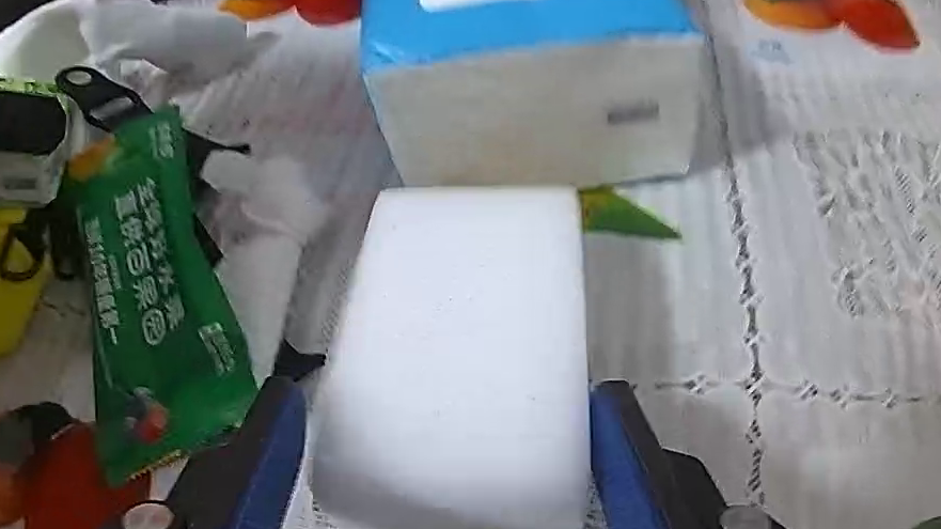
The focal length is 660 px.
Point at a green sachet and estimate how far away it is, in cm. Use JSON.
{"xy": [156, 291], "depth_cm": 17.5}
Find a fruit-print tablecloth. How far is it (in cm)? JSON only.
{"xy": [914, 269], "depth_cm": 15.7}
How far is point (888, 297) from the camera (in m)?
0.154
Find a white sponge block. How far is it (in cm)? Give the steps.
Pixel: (455, 355)
Edge pixels: (323, 368), (586, 368)
Size in pixels = 586 - 323 = 263 px
Physical size ≈ 4.9 cm
Depth = focal length × physical size / size in pixels = 660 × 4.9 / 263 = 12.3 cm
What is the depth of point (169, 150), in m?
0.203
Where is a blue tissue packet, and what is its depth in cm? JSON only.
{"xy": [519, 2], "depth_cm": 16.6}
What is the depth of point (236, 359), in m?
0.159
